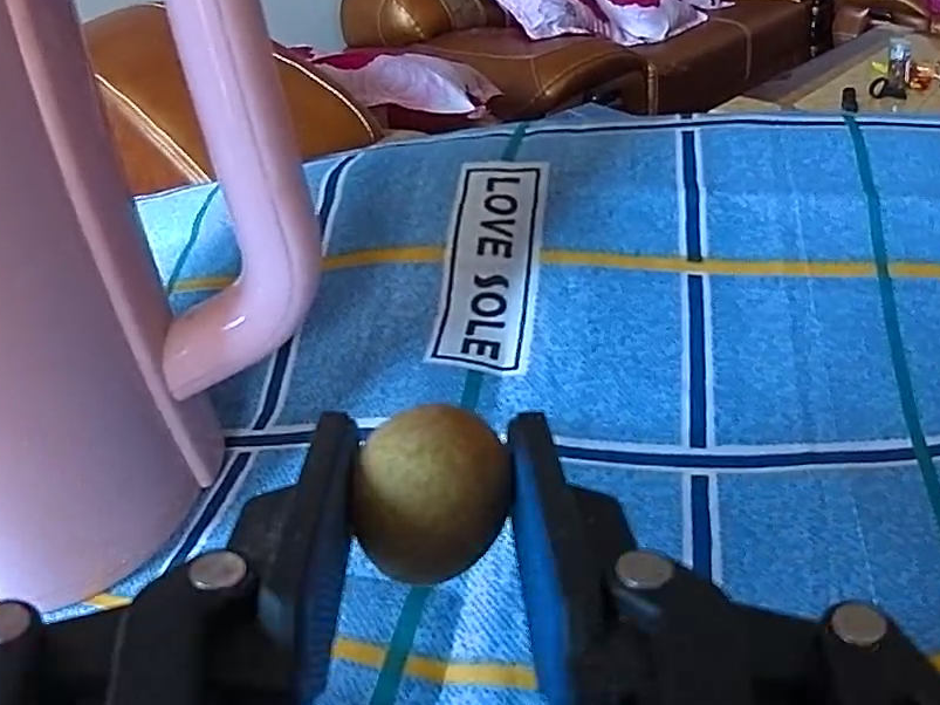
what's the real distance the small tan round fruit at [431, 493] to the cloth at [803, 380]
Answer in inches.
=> 7.0
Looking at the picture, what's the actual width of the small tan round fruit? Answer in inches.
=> 1.1
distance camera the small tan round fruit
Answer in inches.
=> 3.9
